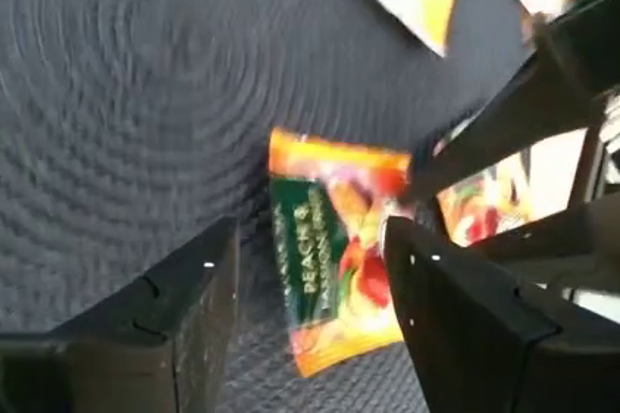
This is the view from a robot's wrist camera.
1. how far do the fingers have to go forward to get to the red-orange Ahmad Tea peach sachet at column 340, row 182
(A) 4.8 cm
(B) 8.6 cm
(A) 4.8 cm
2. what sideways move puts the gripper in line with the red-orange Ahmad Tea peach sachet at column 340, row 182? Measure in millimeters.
18 mm right
